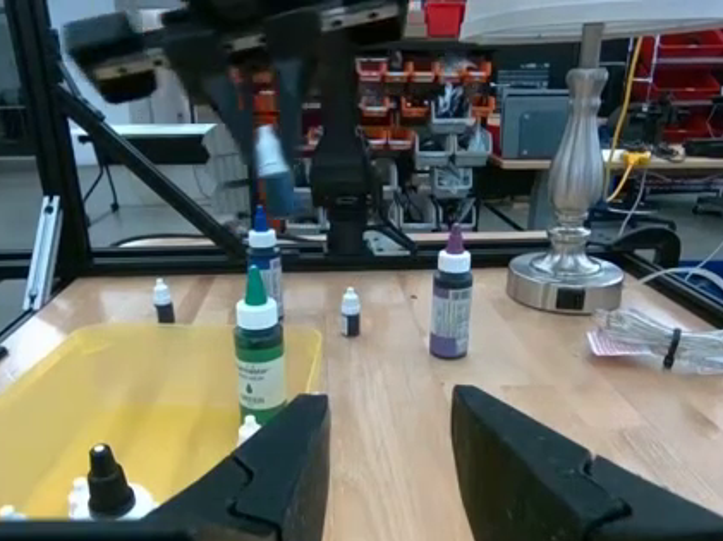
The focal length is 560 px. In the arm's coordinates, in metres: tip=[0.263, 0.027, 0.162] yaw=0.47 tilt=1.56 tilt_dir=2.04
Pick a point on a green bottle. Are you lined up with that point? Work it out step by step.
Green bottle: pixel (258, 359)
Where the gripper would land if it went straight down: below the image
Offset right in the image ≈ -0.067 m
Offset up in the image ≈ 0.237 m
Image right, in the arm's axes = (cos(yaw), sin(yaw)) = (cos(0.47), sin(0.47)) = (0.892, 0.453)
Image up, in the arm's axes = (-sin(yaw), cos(yaw)) = (-0.453, 0.892)
Move = offset right * image right + offset up * image up = -0.067 * (0.892, 0.453) + 0.237 * (-0.453, 0.892) = (-0.167, 0.181) m
Goal = tip + move = (0.263, 0.027) + (-0.167, 0.181) = (0.096, 0.208) m
Distance to move = sqrt((-0.167)^2 + 0.181^2) = 0.246 m
Lined up (within 0.02 m)? 0.246 >= 0.02, so no
